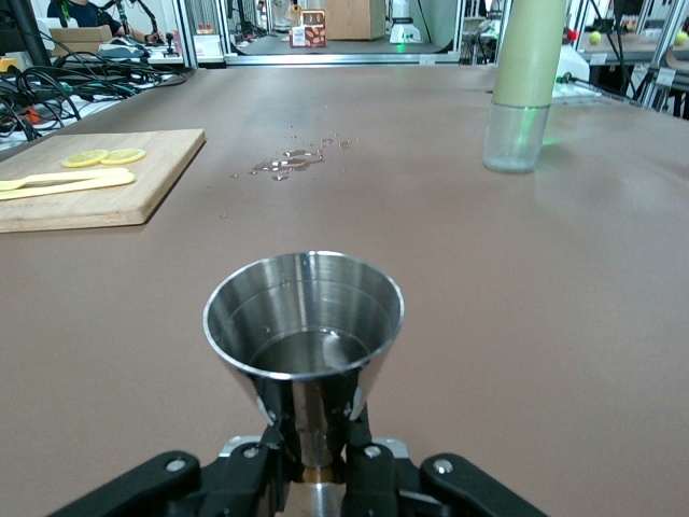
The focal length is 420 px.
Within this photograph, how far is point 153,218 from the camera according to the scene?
1.453ft

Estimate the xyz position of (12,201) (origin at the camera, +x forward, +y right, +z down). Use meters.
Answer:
(0.437, -0.354, -0.064)

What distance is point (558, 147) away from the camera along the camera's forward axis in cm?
66.4

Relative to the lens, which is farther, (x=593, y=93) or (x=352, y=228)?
(x=593, y=93)

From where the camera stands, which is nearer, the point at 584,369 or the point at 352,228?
the point at 584,369

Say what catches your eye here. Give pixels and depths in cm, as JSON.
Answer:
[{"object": "jigger", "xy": [304, 324], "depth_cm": 13.2}]

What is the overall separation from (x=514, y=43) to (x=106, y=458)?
1.841 feet

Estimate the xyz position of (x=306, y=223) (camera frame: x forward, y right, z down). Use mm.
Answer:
(428, -43, -40)

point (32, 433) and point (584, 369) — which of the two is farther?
point (584, 369)

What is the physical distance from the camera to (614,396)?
0.23 meters

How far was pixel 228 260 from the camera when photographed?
366 mm

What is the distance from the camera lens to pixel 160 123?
82.1cm

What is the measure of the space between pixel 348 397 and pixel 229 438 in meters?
0.14

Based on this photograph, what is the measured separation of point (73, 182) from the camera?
0.47 meters

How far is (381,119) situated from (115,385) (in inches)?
28.61

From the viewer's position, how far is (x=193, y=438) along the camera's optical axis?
213 mm

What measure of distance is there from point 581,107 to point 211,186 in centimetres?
84.7

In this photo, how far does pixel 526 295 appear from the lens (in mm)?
318
